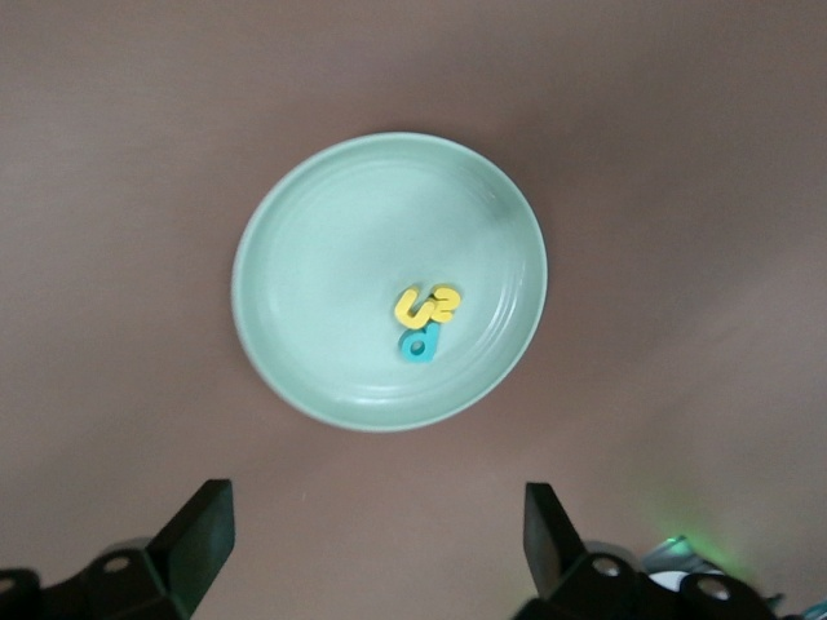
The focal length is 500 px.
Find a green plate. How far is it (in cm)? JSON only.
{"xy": [385, 213], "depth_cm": 31.9}
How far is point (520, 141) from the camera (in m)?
0.320
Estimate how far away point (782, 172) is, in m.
0.366
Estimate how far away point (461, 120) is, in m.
0.308
